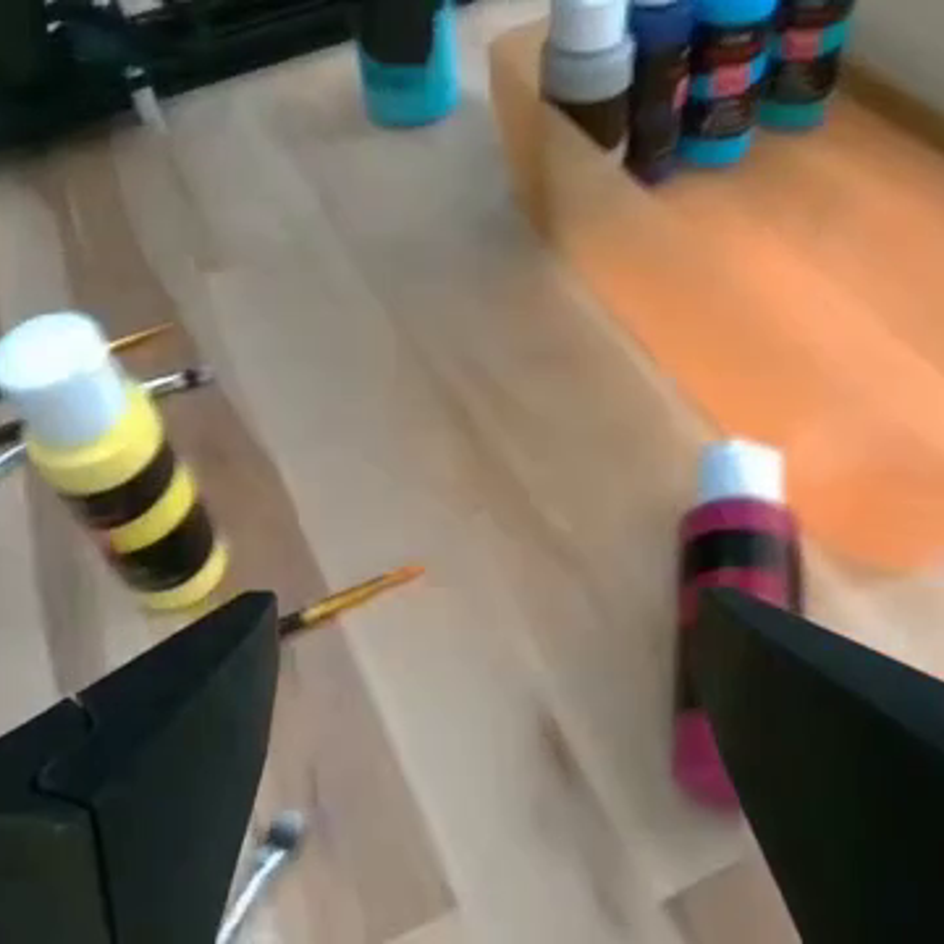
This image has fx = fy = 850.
Forward distance along the tool axis, fingertips to the yellow bottle at x=121, y=478?
Answer:
Roughly 110 millimeters.
Along the gripper's pointing direction, how far is the fingertip plane from the upright magenta bottle at x=738, y=557?
Answer:
Roughly 106 millimeters.
The yellow bottle at x=121, y=478 is on the left or the right of the end effector?
Answer:
Left.
Where does the upright magenta bottle at x=738, y=557 sit laterally compared with the fingertips?
Answer:
Right 73 millimeters.
